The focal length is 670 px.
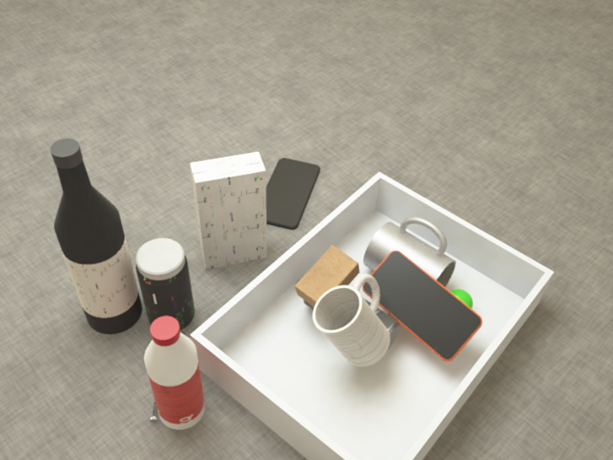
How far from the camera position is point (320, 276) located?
886 mm

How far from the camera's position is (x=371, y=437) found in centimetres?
82.2

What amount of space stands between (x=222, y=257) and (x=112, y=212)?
8.90 inches

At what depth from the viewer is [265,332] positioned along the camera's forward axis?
0.920m

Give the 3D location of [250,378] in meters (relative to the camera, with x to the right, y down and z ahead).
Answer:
(-0.067, 0.176, 0.791)

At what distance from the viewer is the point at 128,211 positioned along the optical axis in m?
1.068

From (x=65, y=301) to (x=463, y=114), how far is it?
30.95 inches

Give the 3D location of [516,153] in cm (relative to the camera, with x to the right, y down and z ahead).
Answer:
(38.0, -13.9, 119.9)

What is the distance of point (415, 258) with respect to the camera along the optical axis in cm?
92.4

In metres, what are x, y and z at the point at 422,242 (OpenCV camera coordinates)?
(0.165, 0.018, 0.946)

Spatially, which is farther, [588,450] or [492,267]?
[492,267]

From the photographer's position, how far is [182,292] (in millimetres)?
864

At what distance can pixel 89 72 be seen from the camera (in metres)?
1.315

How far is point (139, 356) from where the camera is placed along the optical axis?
89.2 centimetres

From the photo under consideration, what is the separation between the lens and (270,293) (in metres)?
0.931

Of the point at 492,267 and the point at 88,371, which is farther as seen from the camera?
the point at 492,267

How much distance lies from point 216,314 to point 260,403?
12.6cm

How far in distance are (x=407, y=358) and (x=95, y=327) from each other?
424 mm

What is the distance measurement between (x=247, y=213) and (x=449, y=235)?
309 millimetres

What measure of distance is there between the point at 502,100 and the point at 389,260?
0.561 m
